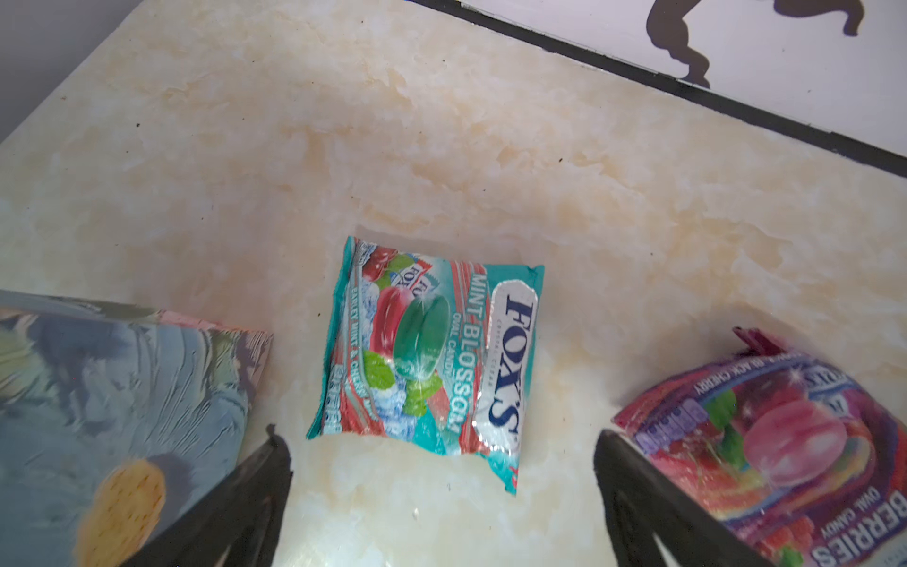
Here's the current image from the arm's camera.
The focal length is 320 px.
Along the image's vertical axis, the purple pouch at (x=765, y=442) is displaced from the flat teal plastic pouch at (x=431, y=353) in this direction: down.
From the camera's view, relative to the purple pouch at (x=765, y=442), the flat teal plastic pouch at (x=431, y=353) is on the left.
